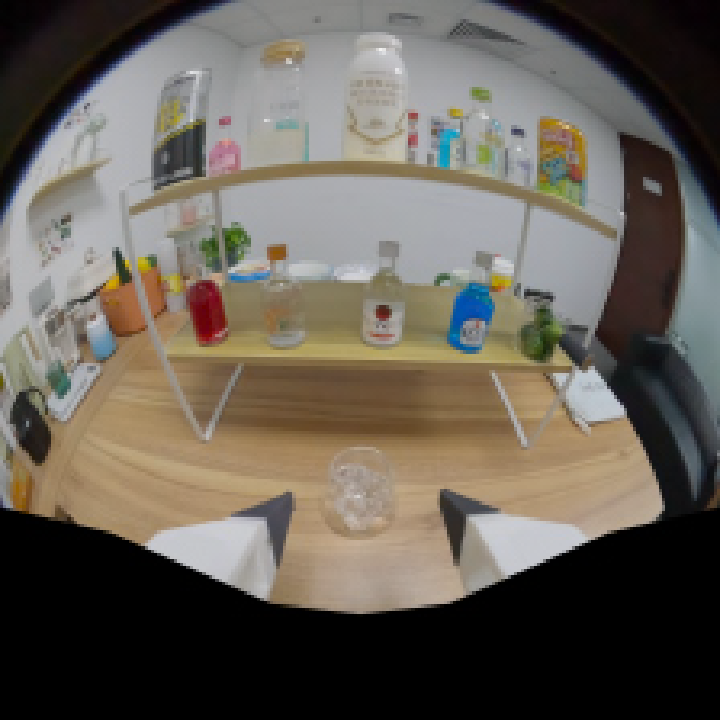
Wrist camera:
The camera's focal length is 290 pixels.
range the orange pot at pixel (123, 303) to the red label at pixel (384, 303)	71 cm.
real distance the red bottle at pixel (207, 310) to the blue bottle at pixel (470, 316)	26 cm.
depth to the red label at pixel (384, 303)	24 cm.
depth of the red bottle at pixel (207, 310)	25 cm.
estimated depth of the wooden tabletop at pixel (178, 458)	32 cm.
